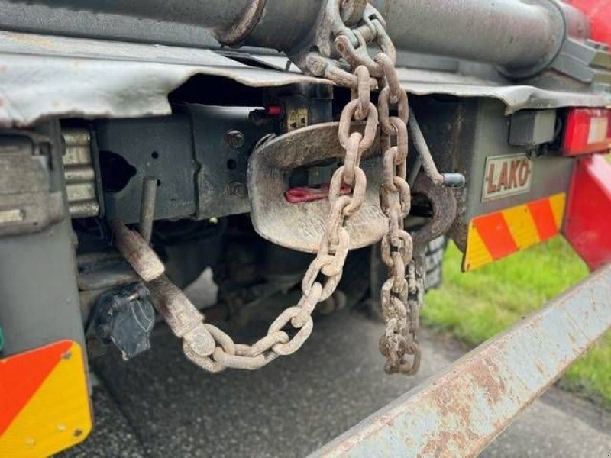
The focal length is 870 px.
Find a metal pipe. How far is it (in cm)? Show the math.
Position in the image: (147, 207)
Endpoints: (145, 240), (150, 176)
Apparent size = sqrt((150 - 145)**2 + (240 - 176)**2) = 64 px
Real size ~ 12.0 cm
Depth = focal length * real size / apparent size = 870 * 12.0 / 64 = 163.1 cm
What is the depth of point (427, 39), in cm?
191.4
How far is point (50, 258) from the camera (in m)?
1.402
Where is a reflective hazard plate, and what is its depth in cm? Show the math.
Position in the image: (512, 230)
Endpoints: (464, 253), (564, 205)
Apparent size = sqrt((564 - 464)**2 + (253 - 205)**2) = 111 px
Real size ~ 28.5 cm
Depth = focal length * real size / apparent size = 870 * 28.5 / 111 = 223.4 cm
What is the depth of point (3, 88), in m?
1.295
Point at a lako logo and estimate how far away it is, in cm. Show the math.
Position in the image: (506, 176)
Endpoints: (482, 190), (531, 162)
Apparent size = sqrt((531 - 482)**2 + (190 - 162)**2) = 56 px
Real size ~ 14.1 cm
Depth = focal length * real size / apparent size = 870 * 14.1 / 56 = 219.1 cm
